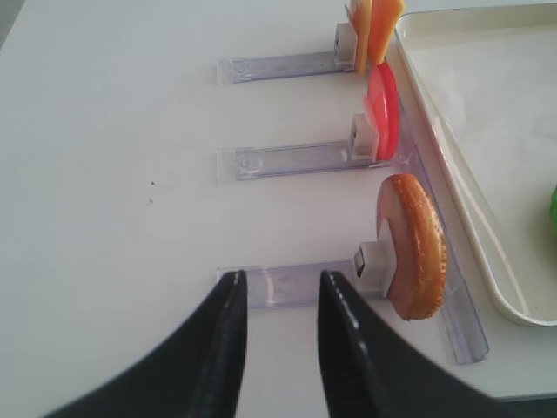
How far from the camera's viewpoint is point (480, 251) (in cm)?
32.3

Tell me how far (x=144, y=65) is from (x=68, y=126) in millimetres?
114

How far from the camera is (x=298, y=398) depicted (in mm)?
284

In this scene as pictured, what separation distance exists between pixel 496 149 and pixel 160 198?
31.2cm

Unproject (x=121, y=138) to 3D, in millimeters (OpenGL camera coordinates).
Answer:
(-159, 52, -431)

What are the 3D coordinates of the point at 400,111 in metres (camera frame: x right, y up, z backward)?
(0.123, 0.080, -0.434)

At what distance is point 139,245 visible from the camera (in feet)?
1.173

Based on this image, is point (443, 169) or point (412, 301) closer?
point (412, 301)

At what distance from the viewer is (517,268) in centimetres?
32.9

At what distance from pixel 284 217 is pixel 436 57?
0.267 meters

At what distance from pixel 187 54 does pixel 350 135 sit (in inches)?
9.32

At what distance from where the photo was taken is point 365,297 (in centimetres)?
32.2

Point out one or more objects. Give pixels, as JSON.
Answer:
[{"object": "clear plastic rack", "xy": [295, 283]}]

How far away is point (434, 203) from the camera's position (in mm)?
364

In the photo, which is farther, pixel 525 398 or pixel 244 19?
pixel 244 19

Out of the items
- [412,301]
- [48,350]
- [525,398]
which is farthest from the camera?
[48,350]

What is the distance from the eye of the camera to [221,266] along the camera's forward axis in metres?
0.342

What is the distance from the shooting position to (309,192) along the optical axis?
0.381 m
